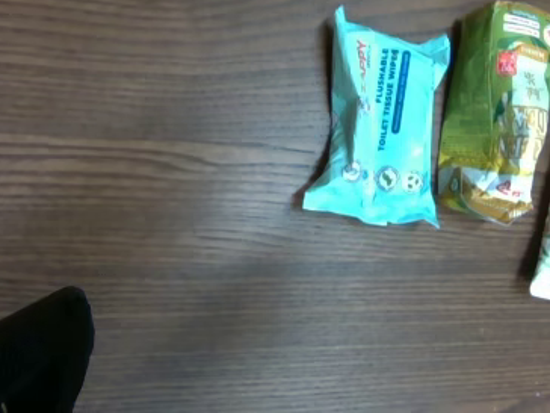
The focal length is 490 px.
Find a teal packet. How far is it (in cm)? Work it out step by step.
Location: (373, 186)
Edges: (368, 223), (400, 40)
Size in the image = sqrt((400 - 368)**2 + (223 - 40)**2) = 186 px
Actual size ~ 11.0 cm
Distance = focal length * actual size / size in the image = 490 * 11.0 / 186 = 29.0 cm
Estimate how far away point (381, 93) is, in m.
0.288
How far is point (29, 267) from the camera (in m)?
0.264
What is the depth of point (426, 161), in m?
0.292
